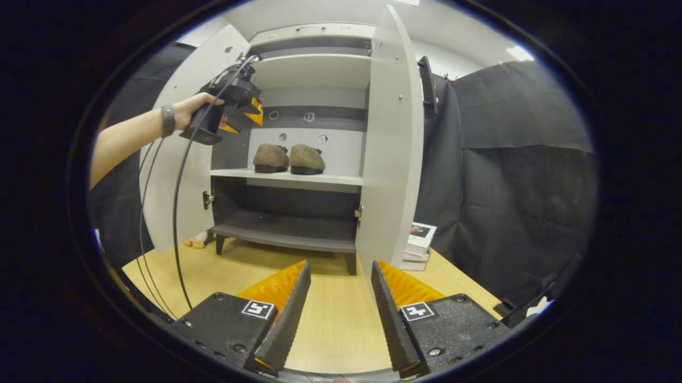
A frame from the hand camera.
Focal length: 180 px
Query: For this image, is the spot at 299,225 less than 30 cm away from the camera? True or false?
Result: False
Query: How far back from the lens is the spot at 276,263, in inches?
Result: 18.4 in
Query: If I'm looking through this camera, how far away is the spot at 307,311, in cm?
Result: 28.9 cm
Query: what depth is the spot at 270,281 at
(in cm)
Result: 10.2 cm
